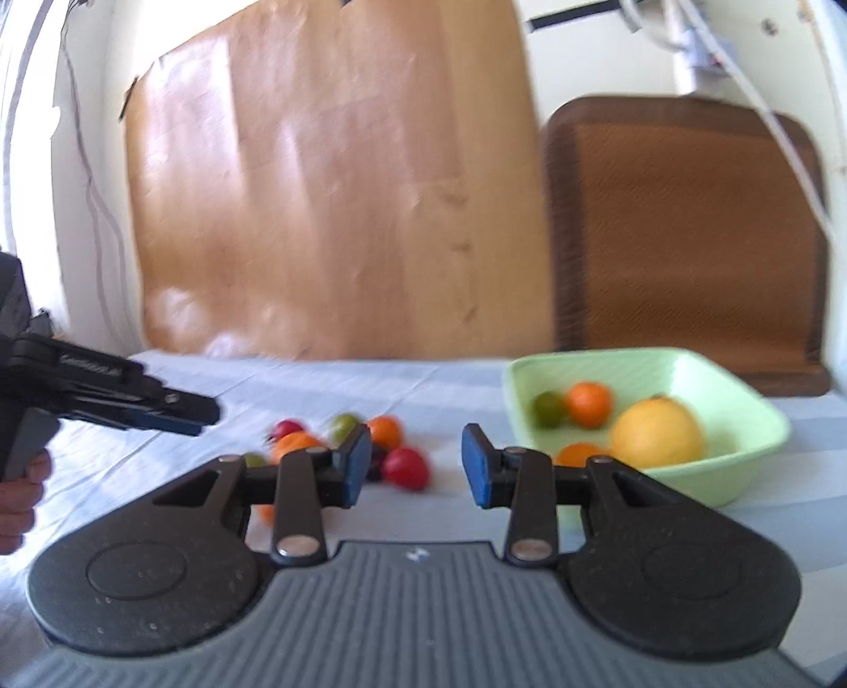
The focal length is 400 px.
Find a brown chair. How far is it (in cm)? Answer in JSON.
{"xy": [683, 238], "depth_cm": 33.9}
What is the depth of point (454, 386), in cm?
41.8
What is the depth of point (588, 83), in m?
0.336
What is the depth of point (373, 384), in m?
0.441
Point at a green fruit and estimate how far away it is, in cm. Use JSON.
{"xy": [548, 409], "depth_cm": 29.1}
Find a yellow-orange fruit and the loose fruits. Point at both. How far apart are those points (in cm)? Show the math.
Yellow-orange fruit: at (657, 432), depth ≈ 18.3 cm
Loose fruits: at (405, 467), depth ≈ 23.8 cm
Gap in the image plane ≈ 14.2 cm
Depth gap = 23.8 - 18.3 = 5.5 cm
Distance = √(gap in the image plane² + depth gap²) = √(14.2² + 5.5²) = 15.2 cm
